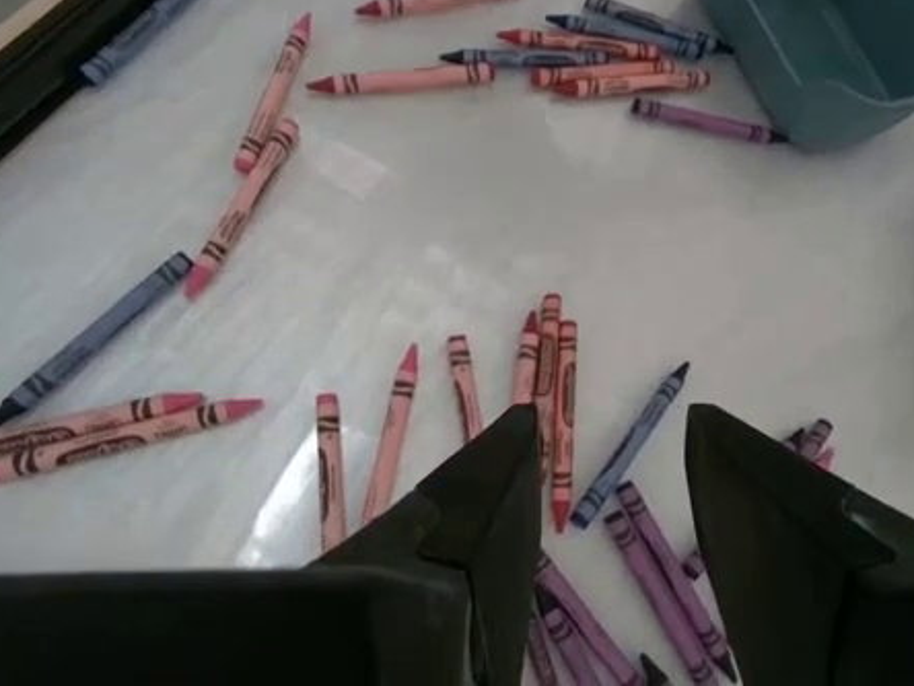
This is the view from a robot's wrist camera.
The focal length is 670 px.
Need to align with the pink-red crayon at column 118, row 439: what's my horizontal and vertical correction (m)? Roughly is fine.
0.17 left; 0.07 down
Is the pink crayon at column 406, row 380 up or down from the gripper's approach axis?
down
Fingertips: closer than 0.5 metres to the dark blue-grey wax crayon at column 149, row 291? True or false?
True
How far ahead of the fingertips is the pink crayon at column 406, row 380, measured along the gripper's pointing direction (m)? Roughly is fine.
0.16
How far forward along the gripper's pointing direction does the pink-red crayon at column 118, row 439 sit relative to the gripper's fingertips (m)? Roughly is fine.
0.12
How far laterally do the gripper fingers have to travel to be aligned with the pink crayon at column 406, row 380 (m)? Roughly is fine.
0.07 left
